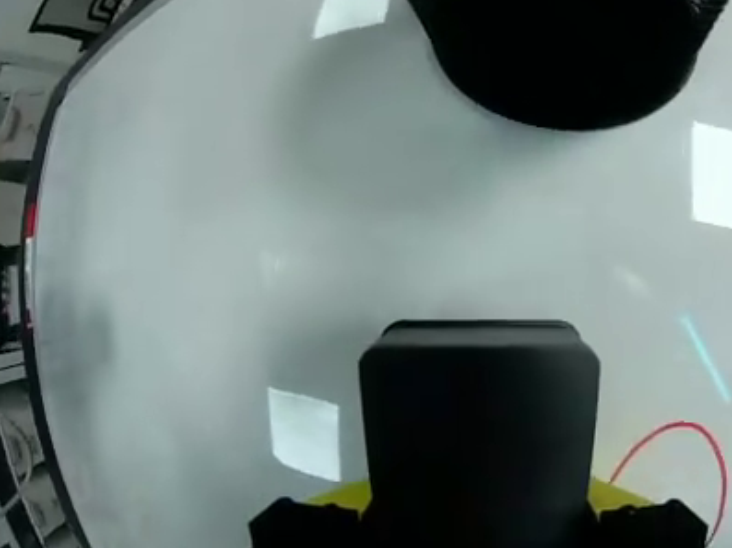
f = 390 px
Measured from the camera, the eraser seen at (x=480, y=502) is 2.8 in away.
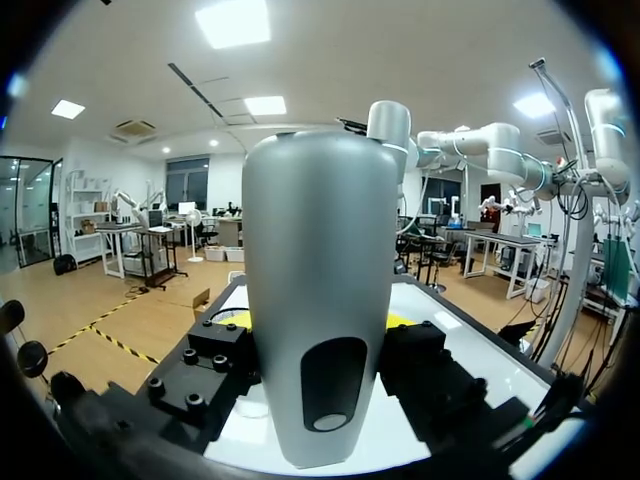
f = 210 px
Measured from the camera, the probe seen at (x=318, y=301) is 2.5 in away.
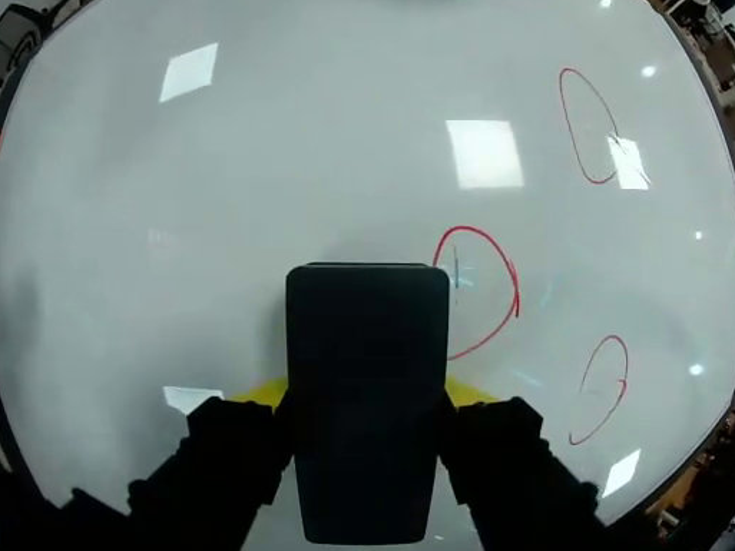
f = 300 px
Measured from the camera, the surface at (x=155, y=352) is 4.5 in away.
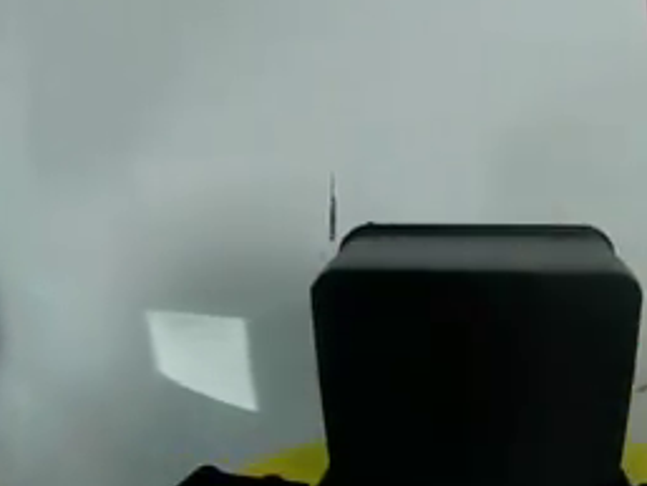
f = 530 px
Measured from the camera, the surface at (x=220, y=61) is 5.6 in away.
